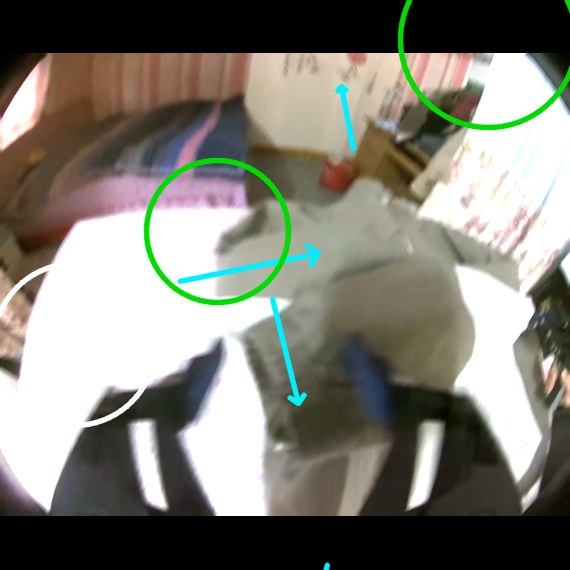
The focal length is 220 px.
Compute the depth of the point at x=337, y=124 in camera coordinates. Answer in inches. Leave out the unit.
76.0
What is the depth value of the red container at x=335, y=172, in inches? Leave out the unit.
67.6
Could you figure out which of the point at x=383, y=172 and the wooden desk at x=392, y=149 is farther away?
point at x=383, y=172
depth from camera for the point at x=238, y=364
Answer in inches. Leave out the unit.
7.3
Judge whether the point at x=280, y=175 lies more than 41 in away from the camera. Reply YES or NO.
YES
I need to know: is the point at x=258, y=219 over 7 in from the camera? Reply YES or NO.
YES
